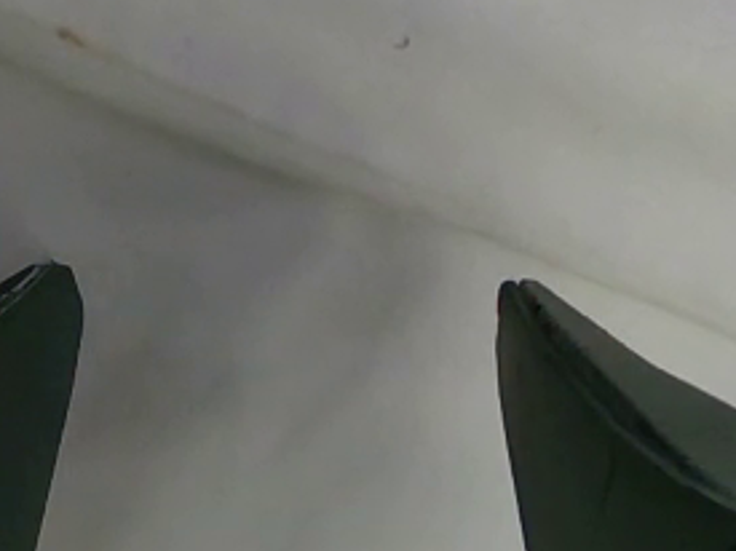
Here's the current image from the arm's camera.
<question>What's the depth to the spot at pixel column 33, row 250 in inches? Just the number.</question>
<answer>6.1</answer>
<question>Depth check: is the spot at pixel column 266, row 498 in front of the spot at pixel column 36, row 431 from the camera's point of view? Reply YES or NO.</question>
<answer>NO</answer>
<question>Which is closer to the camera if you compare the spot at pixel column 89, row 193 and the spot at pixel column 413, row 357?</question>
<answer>spot at pixel column 89, row 193</answer>
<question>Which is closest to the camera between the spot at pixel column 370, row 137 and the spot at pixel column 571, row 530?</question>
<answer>spot at pixel column 571, row 530</answer>
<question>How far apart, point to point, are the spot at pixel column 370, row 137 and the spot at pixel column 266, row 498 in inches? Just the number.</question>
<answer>2.6</answer>
